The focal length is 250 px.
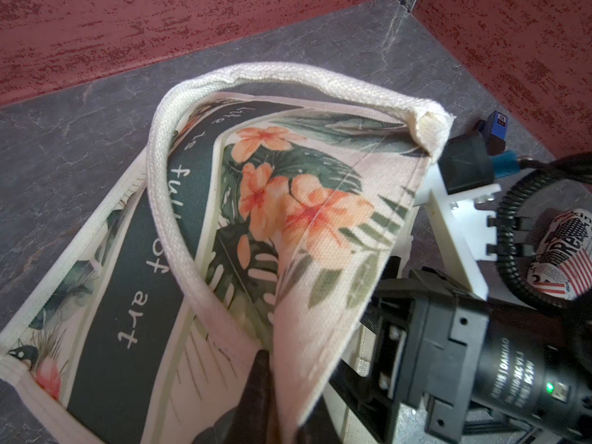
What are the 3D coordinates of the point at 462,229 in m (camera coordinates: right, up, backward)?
(0.102, -0.004, -0.160)

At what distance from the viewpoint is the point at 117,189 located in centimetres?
24.2

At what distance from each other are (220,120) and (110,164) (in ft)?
0.984

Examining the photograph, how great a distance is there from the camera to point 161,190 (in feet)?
0.513

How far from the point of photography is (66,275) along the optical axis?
21.1cm

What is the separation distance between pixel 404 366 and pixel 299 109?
0.457ft

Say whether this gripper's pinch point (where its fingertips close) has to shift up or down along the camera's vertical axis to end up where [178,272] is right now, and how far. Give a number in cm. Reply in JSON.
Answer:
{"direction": "up", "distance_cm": 2.4}

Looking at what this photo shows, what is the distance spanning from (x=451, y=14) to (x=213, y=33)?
537 millimetres

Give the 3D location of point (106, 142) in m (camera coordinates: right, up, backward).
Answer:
(-0.301, 0.118, -0.373)

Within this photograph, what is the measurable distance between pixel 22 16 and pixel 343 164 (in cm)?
52.9

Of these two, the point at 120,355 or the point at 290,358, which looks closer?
the point at 290,358

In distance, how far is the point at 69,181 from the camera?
343 mm

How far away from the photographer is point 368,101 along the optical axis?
124 mm

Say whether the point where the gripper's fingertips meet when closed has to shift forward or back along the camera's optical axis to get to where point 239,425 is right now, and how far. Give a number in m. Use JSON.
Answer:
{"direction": "back", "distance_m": 0.034}

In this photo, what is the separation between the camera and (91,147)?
0.367 metres

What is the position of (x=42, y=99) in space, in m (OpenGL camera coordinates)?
(-0.426, 0.193, -0.387)

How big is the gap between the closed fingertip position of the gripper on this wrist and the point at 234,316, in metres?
0.034

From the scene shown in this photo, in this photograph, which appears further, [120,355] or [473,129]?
[473,129]

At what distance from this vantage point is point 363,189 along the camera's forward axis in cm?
10.2

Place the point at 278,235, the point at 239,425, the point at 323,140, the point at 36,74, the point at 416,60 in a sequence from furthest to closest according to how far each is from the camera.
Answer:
the point at 416,60 > the point at 36,74 > the point at 323,140 > the point at 278,235 > the point at 239,425

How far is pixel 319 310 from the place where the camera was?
0.249 ft

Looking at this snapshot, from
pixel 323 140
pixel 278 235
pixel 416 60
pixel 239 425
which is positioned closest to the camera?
pixel 239 425

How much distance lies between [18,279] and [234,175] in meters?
0.357

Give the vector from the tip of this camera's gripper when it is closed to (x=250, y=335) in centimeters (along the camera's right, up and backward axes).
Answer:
(-1.5, 0.2, -1.6)

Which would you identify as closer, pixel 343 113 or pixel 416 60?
pixel 343 113

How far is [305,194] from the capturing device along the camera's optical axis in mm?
105
